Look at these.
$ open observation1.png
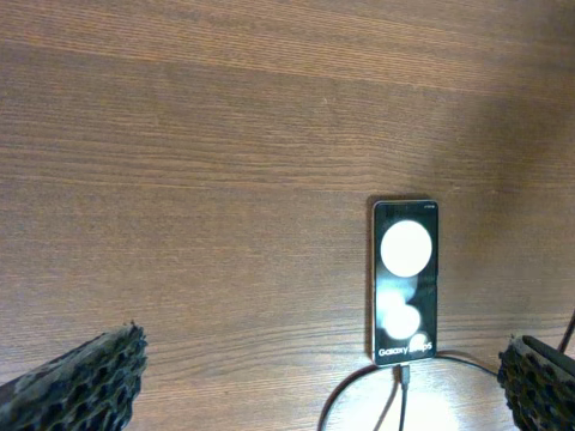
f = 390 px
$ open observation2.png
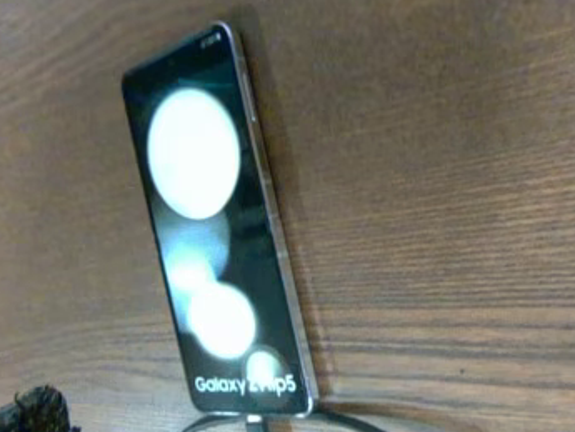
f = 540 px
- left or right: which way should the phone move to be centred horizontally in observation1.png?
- Left.
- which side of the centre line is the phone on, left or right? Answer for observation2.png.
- Left.
